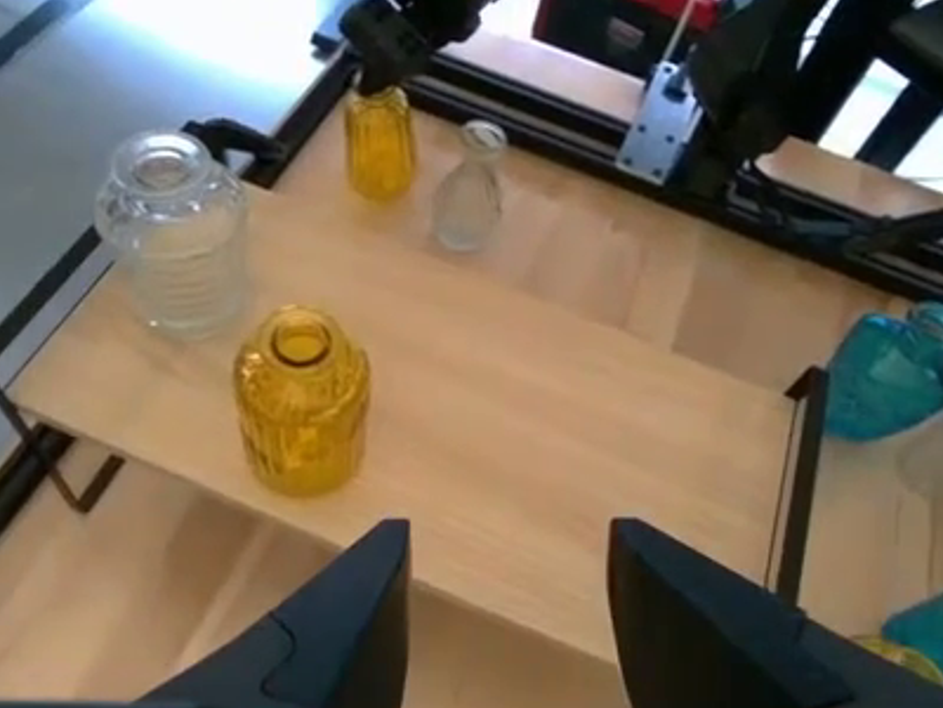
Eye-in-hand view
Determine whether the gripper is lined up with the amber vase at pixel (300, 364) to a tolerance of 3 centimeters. No
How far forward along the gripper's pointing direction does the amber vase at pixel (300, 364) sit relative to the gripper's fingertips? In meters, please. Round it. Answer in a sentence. The fingertips would come level with the amber vase at pixel (300, 364) after a forward move of 0.21 meters.
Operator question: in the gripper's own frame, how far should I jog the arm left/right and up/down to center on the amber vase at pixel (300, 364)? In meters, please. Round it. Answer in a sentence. It's 0.07 meters left and 0.03 meters down in the gripper's frame.
